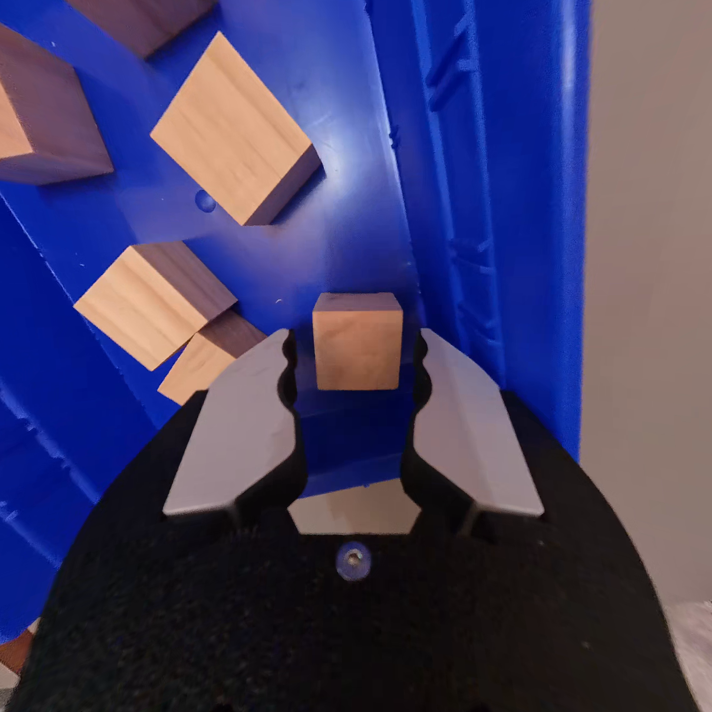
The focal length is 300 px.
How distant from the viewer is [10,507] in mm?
122

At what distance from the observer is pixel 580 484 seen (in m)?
0.065

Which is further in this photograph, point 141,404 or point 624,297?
point 141,404

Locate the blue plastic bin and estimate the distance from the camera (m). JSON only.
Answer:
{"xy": [435, 216], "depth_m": 0.111}

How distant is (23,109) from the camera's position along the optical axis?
0.100 m

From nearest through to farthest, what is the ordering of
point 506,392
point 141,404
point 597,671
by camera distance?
point 597,671 < point 506,392 < point 141,404

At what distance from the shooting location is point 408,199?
13.8 cm

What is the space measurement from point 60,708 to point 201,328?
0.113 meters

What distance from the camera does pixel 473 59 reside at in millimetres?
66

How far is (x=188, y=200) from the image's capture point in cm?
14.4

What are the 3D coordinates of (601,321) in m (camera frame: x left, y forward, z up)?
(-0.142, 0.172, 0.020)

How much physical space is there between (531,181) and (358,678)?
8.8cm

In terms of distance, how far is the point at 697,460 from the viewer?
214 mm

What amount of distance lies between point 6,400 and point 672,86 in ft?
1.041

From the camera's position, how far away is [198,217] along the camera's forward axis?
0.484 feet

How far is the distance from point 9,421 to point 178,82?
6.32 inches

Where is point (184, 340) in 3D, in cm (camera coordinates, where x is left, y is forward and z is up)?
(7.5, 13.1, 0.7)
